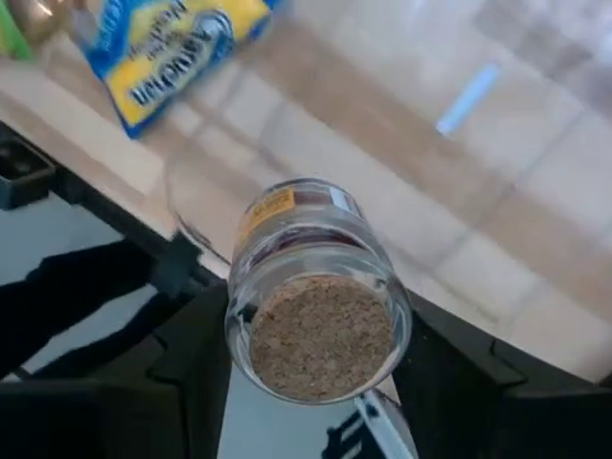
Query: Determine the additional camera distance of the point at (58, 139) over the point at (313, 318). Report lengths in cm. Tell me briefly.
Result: About 22.1 centimeters.
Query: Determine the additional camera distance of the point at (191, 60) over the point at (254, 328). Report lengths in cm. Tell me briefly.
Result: About 16.2 centimeters.
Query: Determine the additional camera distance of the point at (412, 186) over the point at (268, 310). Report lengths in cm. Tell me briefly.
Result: About 19.2 centimeters.
